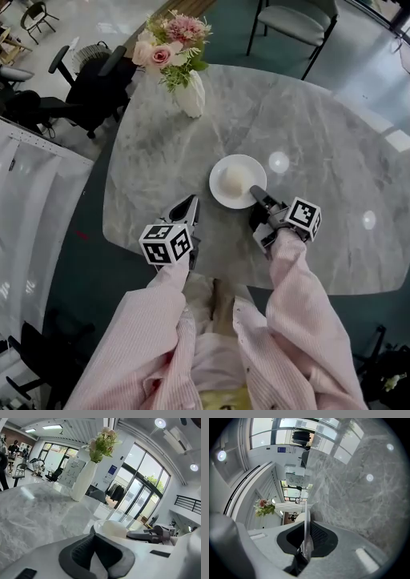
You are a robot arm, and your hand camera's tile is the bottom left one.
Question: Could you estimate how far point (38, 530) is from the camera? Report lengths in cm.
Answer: About 7.6 cm

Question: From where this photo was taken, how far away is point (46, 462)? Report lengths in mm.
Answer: About 3086 mm

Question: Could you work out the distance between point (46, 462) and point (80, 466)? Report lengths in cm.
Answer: About 295.0 cm

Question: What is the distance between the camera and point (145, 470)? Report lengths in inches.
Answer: About 128.5 in

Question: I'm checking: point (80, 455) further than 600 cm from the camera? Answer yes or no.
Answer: No

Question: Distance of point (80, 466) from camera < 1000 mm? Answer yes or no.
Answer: No

